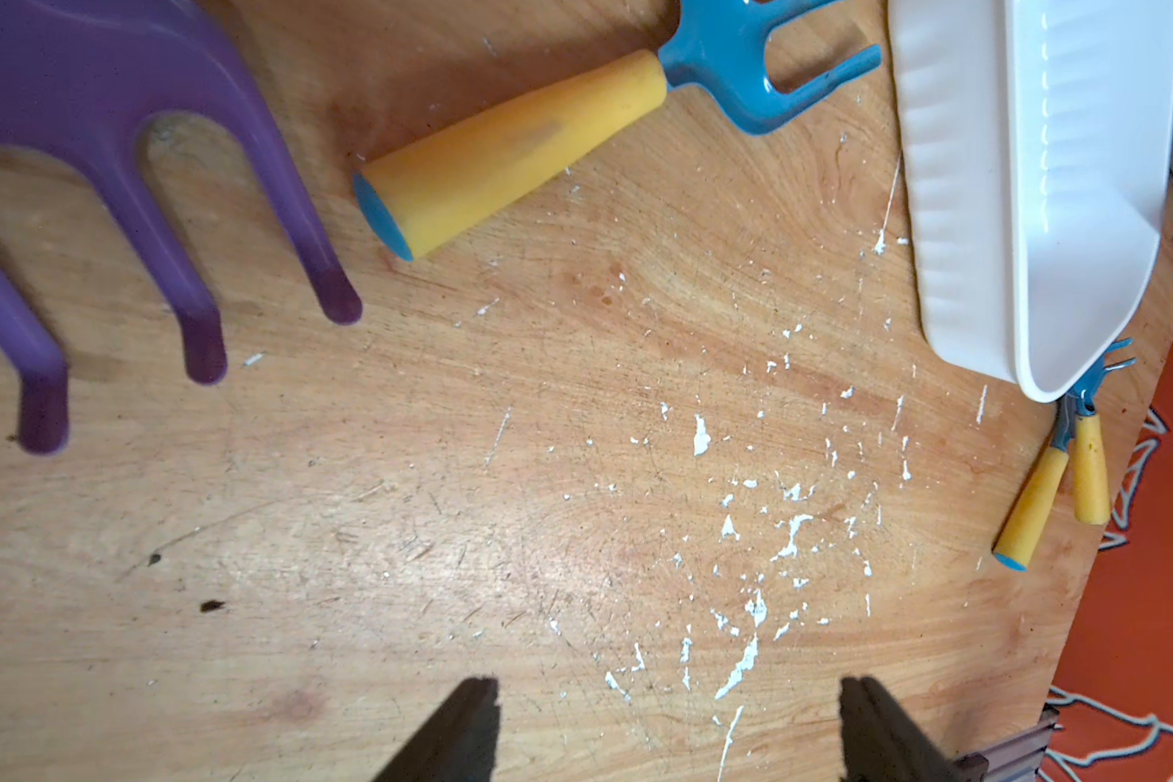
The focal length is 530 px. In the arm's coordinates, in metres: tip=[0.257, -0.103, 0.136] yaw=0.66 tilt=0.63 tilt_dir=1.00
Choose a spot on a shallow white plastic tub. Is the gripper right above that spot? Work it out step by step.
Shallow white plastic tub: at (1037, 29)
Spot straight below the gripper: (471, 472)
Error right in the image ≈ 0.344 m
Error up in the image ≈ 0.186 m
Image right, in the arm's axes = (cos(yaw), sin(yaw)) = (cos(0.66), sin(0.66)) = (0.790, 0.613)
Image up, in the arm's axes = (-sin(yaw), cos(yaw)) = (-0.613, 0.790)
Move = error right × image right + error up × image up = 0.344 × (0.790, 0.613) + 0.186 × (-0.613, 0.790) = (0.158, 0.358) m
New position = tip + move = (0.257, -0.103) + (0.158, 0.358) = (0.415, 0.255) m
Distance to move = √(0.158² + 0.358²) = 0.391 m
Lined up (within 0.02 m)? 0.391 ≥ 0.02, so no
